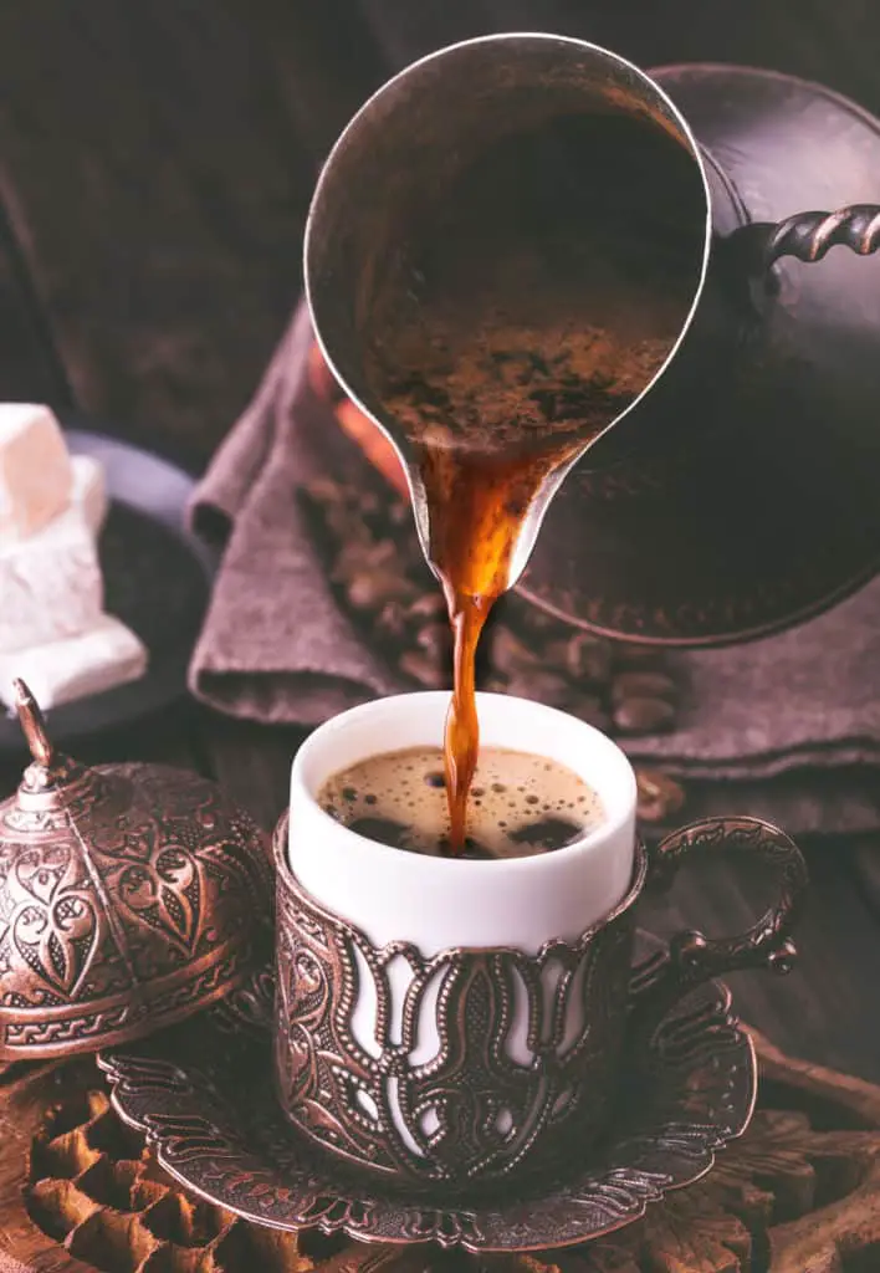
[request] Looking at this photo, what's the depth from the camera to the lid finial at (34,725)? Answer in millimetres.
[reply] ~463 mm.
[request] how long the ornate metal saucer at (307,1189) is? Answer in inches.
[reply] ~4.3 in.
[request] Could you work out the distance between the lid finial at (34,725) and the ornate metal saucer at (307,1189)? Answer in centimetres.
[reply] ~9.9 cm.
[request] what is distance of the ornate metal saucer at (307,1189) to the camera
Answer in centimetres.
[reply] ~42.9 cm.
